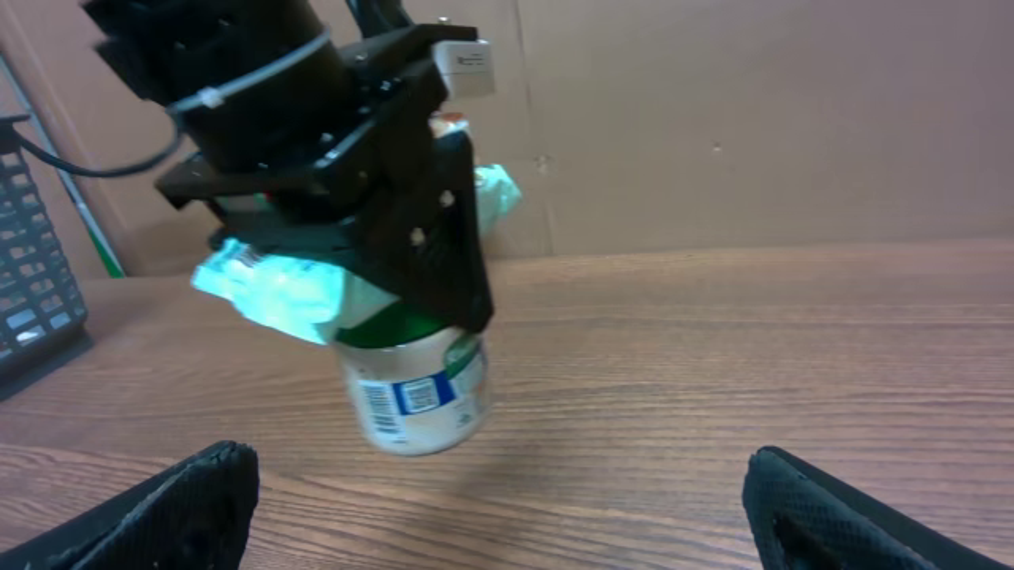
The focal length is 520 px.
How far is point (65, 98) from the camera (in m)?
0.820
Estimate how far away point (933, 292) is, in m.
0.434
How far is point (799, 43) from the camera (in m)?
0.476
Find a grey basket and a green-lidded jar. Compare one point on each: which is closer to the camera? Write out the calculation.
Grey basket: pixel (43, 314), depth ≈ 58.7 cm
Green-lidded jar: pixel (414, 358), depth ≈ 20.1 cm
Comparison: 20.1 < 58.7
Closer: green-lidded jar
